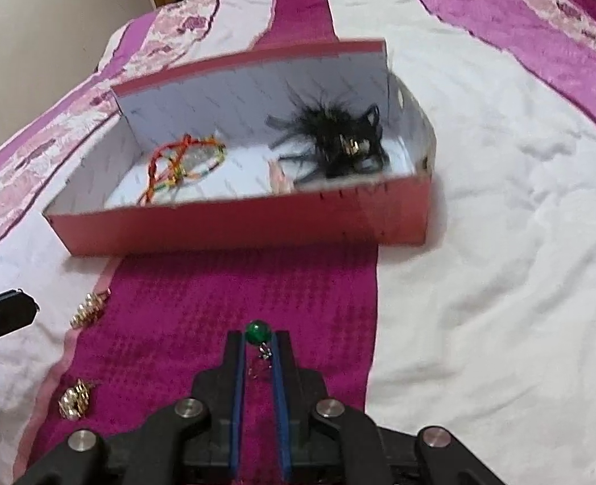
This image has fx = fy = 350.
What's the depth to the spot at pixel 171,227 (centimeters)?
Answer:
20.5 centimeters, roughly.
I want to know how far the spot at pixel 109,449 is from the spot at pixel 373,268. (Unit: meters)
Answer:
I'd say 0.160 meters.
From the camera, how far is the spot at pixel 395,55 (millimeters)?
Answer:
I'd estimate 465 millimeters.
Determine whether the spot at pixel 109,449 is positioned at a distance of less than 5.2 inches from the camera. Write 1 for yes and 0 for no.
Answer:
1
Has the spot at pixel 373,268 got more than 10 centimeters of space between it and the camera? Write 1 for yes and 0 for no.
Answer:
1
